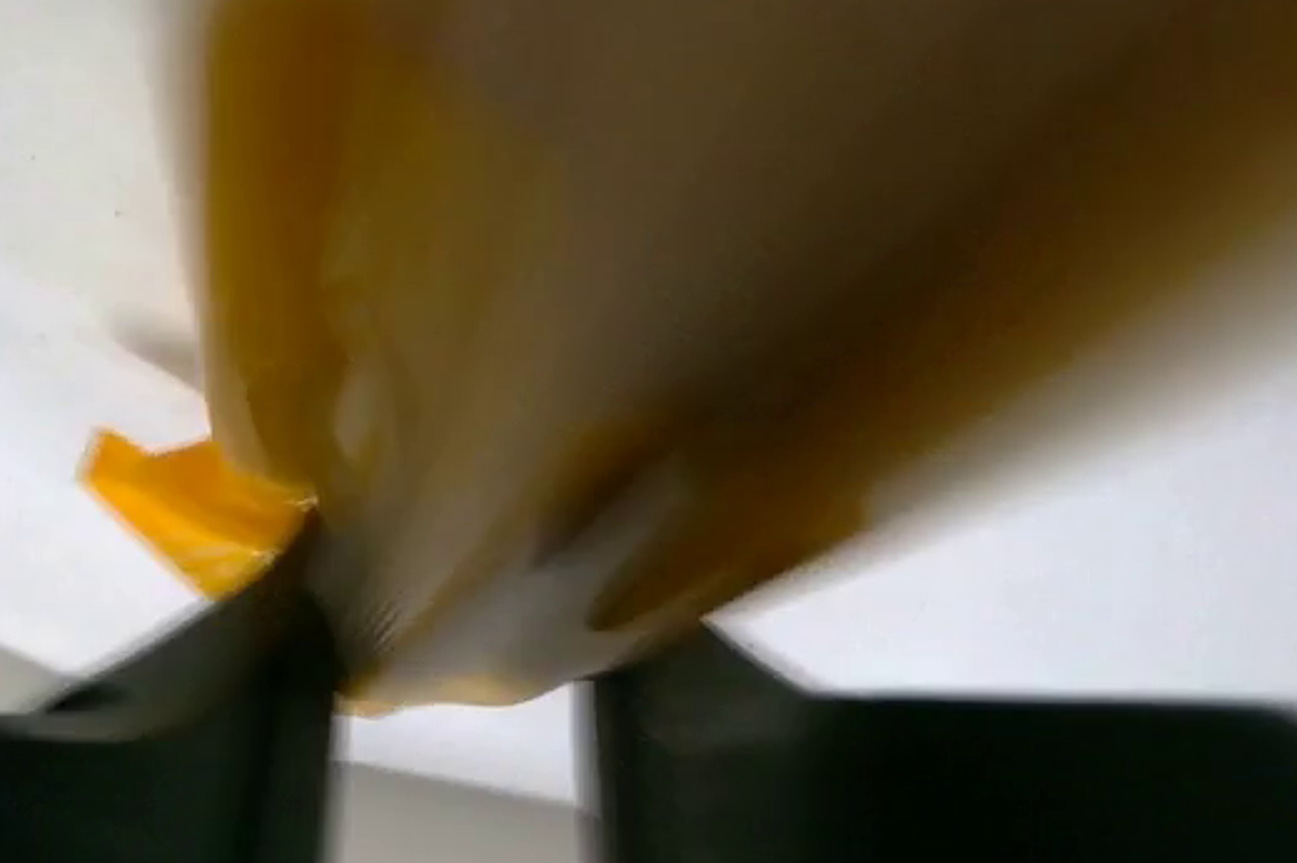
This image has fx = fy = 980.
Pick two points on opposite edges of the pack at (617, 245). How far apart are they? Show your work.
Real size ≈ 11.7 cm
Edge pixels: (190, 245), (1270, 245)
Size in pixels = 1270 − 190 = 1080 px
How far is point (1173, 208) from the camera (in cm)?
8.2
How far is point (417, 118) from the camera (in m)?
0.094
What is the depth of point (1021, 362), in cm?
10.5
